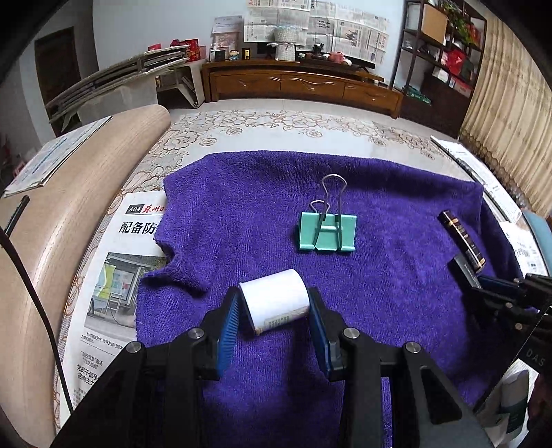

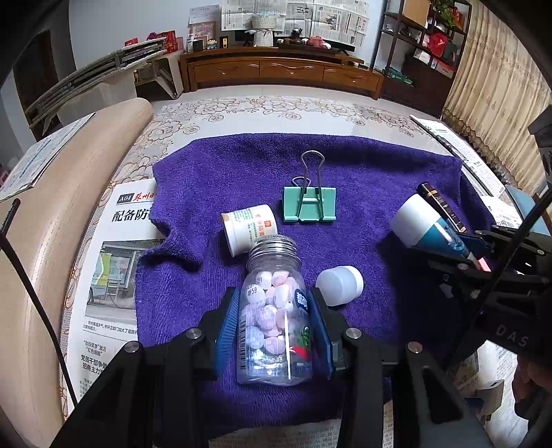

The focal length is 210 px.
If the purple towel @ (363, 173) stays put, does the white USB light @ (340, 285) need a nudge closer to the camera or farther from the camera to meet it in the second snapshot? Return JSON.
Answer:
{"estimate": "farther"}
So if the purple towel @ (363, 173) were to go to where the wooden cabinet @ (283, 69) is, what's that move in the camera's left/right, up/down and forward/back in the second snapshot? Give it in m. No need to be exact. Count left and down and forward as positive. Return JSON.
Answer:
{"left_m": 0.00, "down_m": -1.37, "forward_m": 1.16}
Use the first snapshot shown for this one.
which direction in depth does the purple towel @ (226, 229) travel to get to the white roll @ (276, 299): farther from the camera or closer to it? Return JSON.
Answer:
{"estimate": "closer"}
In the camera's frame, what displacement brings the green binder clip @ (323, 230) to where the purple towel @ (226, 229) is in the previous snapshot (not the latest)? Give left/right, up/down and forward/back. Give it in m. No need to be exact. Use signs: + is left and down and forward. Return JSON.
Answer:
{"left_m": 0.07, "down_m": 0.00, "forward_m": 0.01}
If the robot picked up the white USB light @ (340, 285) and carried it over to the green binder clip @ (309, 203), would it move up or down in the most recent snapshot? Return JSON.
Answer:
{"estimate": "up"}
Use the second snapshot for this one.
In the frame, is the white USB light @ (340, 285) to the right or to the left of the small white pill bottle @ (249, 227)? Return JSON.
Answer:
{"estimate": "right"}
